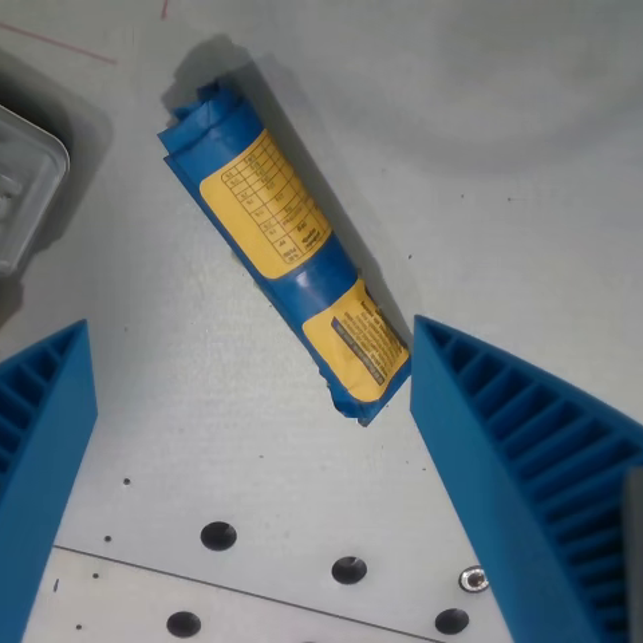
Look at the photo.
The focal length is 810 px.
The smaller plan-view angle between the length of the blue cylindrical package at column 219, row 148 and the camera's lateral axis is 58 deg.
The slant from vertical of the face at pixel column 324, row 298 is 88 deg.
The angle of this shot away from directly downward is 24 deg.
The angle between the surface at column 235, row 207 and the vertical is 68 deg.
